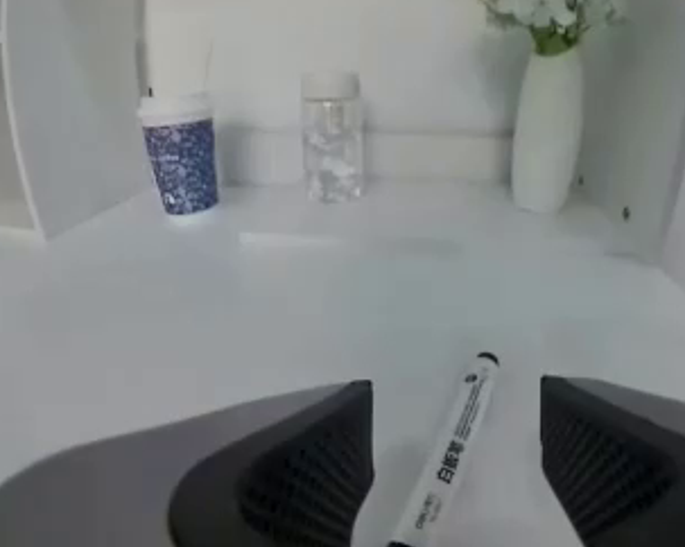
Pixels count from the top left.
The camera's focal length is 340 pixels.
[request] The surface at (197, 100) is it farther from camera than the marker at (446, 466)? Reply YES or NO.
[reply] YES.
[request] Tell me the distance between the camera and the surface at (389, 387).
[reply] 18.6 cm.
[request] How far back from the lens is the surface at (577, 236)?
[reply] 28.7 cm.
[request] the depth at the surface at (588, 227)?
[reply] 29.8 cm.
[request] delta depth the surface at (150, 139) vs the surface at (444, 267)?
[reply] 8.9 cm.
